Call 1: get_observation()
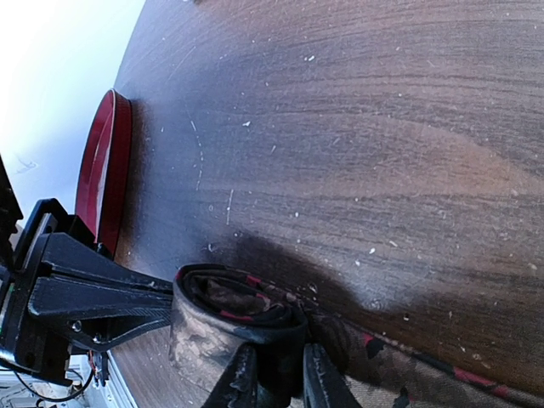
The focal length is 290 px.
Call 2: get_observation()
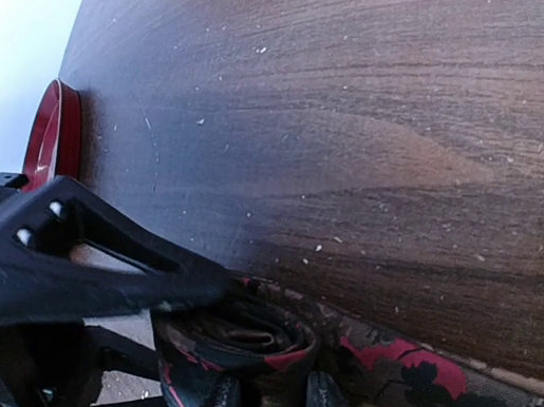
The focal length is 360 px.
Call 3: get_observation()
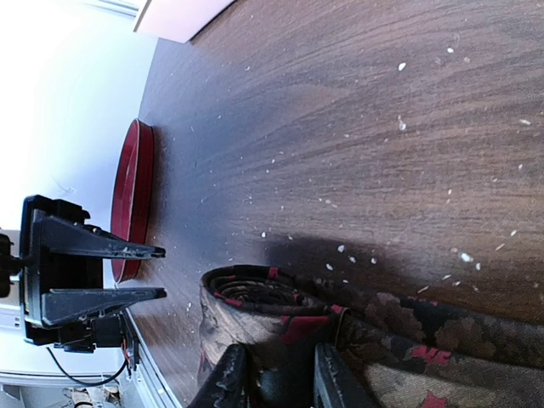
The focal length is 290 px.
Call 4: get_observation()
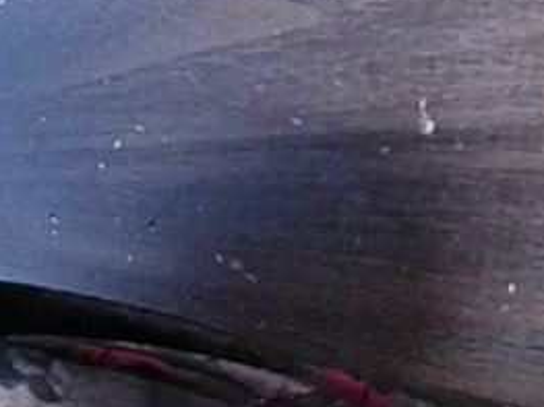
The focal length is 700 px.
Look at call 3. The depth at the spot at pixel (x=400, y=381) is 3 in.
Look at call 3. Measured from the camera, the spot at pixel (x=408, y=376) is 3 in away.
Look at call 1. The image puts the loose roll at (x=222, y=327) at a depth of 3 in.
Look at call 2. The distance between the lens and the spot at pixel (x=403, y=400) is 3 in.
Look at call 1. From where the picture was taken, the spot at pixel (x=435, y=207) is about 3 in away.
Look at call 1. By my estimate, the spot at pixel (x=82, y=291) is 4 in from the camera.
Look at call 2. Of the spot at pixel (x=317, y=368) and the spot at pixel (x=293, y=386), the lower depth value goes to the spot at pixel (x=293, y=386).
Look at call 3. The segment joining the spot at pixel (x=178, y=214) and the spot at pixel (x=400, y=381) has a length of 10 in.
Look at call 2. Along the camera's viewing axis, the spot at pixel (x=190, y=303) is 4 in out.
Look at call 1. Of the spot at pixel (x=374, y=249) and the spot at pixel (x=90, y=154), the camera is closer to the spot at pixel (x=374, y=249).
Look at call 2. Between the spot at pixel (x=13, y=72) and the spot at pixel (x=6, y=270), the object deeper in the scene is the spot at pixel (x=13, y=72).
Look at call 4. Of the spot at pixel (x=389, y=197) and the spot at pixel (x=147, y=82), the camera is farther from the spot at pixel (x=147, y=82).
